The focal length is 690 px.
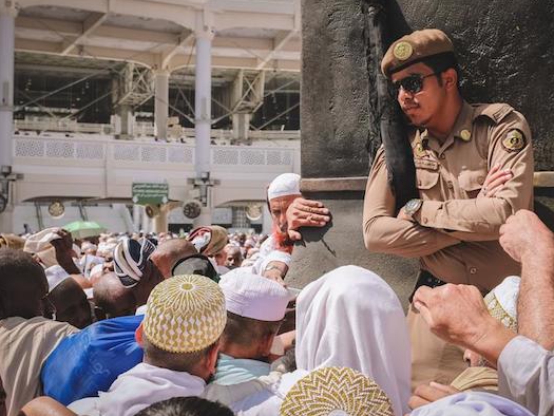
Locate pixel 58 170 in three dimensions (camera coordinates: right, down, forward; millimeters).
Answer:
(-7051, -1210, 22666)

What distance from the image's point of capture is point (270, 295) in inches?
86.9

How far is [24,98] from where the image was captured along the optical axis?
29982mm

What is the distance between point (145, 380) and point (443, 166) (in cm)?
148

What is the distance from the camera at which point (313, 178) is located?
350 centimetres

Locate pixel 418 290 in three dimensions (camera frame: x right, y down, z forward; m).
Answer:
(0.39, 0.23, 1.90)

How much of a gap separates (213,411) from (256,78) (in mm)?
27935

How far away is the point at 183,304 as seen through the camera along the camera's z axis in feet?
6.53

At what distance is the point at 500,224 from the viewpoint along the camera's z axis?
7.90 ft

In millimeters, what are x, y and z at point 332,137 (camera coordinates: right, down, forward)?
(280, -351, 3460)

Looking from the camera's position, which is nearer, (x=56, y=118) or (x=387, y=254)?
(x=387, y=254)

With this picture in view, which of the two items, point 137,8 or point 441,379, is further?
point 137,8

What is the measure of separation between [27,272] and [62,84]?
93.2ft

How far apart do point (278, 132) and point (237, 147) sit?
18.5ft

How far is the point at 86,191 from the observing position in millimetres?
23126

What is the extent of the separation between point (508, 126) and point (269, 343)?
123 cm

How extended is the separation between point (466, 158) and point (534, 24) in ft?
2.44

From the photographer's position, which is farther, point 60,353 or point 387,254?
point 387,254

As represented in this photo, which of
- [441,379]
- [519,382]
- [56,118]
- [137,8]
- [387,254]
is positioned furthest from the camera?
[56,118]

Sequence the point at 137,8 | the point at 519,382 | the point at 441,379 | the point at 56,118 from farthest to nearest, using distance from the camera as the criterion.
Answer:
the point at 56,118 → the point at 137,8 → the point at 441,379 → the point at 519,382

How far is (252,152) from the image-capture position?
25341mm

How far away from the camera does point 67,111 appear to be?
29.9 metres

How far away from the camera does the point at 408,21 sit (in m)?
3.19
